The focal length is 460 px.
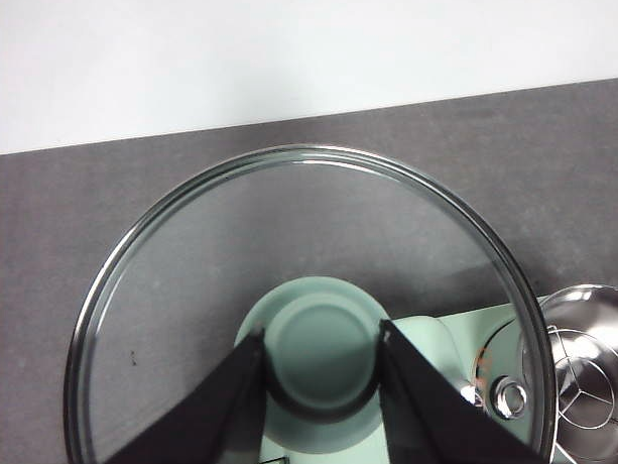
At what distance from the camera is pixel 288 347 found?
10.7 cm

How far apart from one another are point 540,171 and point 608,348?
0.906 feet

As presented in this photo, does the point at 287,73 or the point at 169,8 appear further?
the point at 287,73

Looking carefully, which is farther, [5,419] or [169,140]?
[169,140]

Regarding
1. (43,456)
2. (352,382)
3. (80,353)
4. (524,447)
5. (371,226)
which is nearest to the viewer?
(524,447)

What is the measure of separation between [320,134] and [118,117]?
0.25 metres

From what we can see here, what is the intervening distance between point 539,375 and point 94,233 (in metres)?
0.51

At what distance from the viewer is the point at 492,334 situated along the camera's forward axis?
0.44 meters

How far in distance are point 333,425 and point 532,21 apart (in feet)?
2.02

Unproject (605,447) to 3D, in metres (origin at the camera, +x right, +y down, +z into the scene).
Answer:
(0.257, 0.187, 0.391)

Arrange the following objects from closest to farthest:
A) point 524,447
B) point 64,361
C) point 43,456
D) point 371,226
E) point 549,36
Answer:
point 524,447, point 43,456, point 64,361, point 371,226, point 549,36

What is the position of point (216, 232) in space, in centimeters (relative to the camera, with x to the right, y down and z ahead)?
(-10.5, 0.1, 52.4)

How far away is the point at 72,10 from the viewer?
43.8 cm

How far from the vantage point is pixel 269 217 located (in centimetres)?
51.4

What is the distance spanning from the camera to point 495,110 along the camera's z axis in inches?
25.82

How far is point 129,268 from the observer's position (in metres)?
0.16

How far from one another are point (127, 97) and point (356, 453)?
17.85 inches

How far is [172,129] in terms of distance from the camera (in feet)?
1.99

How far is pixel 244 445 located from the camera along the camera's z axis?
0.319 ft

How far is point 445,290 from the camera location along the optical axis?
529mm

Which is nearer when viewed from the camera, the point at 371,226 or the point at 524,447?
the point at 524,447

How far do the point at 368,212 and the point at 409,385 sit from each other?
1.558 feet

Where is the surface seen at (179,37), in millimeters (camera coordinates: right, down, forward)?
(-136, -205, 488)
